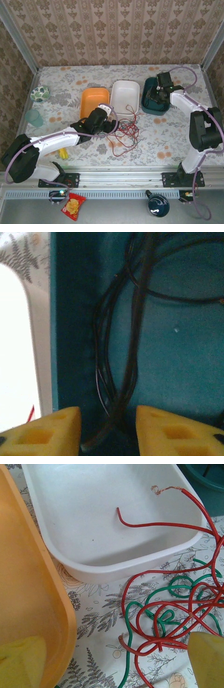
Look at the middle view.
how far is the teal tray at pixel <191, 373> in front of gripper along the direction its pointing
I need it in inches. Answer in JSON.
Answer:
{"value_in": 2.4}
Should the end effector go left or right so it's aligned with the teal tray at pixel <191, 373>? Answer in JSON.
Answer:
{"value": "right"}
